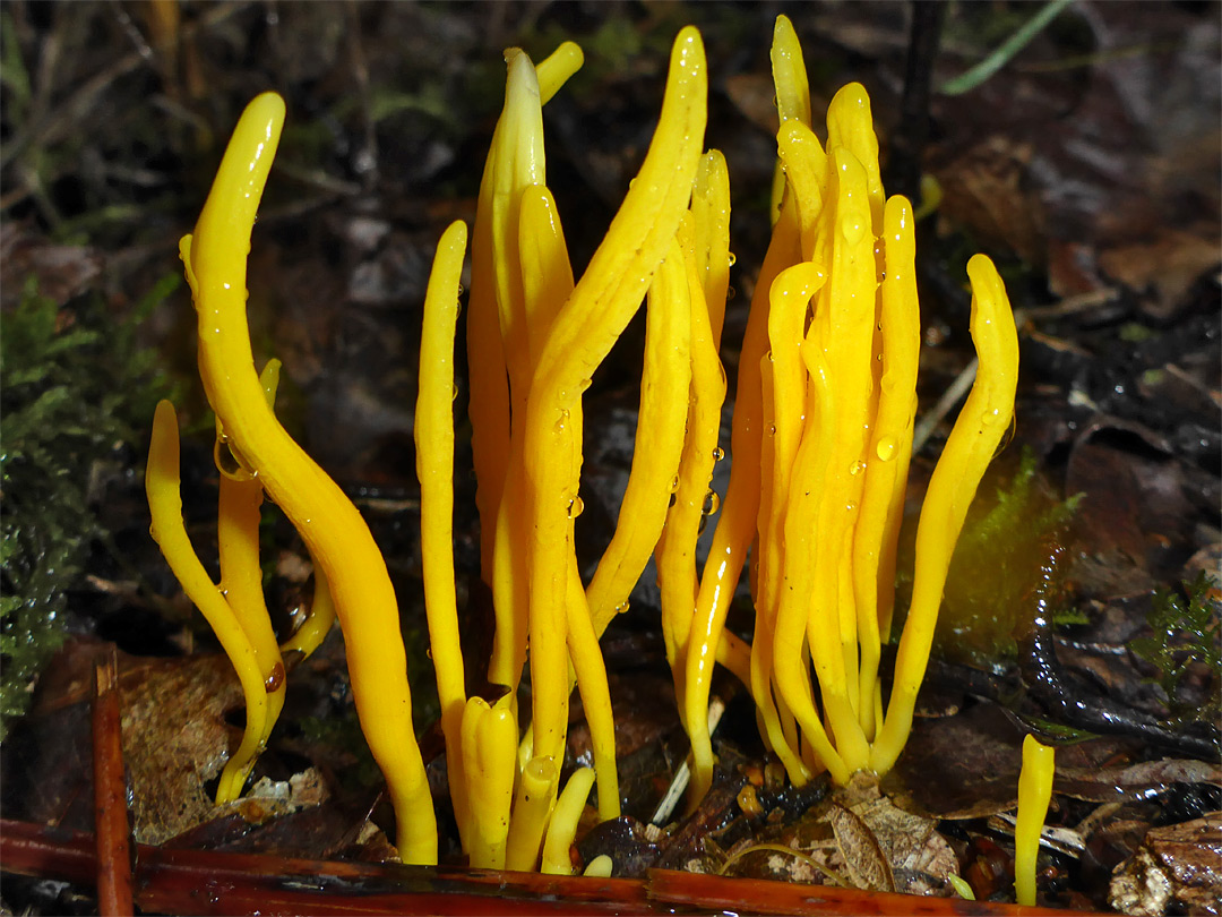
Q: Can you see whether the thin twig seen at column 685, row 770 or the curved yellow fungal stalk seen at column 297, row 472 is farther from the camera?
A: The thin twig is the farther one.
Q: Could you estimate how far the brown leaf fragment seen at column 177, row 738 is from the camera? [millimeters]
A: Looks like 113 mm.
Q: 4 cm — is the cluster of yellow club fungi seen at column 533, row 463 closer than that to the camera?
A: No.
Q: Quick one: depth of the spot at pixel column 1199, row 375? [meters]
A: 0.153 m or so.
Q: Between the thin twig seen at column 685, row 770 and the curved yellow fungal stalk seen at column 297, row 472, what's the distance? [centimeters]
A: My estimate is 4.5 cm.
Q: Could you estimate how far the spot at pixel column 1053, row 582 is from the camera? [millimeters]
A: Maybe 124 mm.
